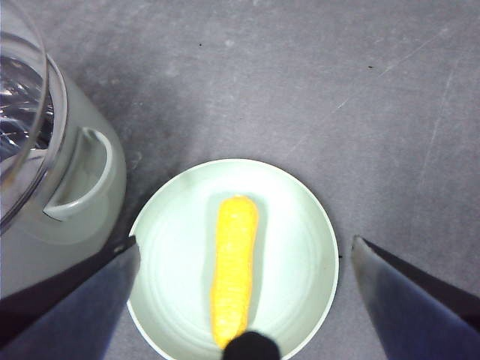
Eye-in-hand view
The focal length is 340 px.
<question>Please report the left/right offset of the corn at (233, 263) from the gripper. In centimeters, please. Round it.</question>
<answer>1 centimeter to the left</answer>
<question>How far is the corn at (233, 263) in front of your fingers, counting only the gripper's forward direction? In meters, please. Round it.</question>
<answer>0.14 meters</answer>
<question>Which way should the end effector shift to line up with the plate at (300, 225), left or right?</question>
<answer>Right</answer>
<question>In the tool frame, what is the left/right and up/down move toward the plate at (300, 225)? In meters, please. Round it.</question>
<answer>Right 0.06 meters, down 0.09 meters</answer>
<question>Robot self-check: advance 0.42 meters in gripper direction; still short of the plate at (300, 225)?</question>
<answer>No</answer>
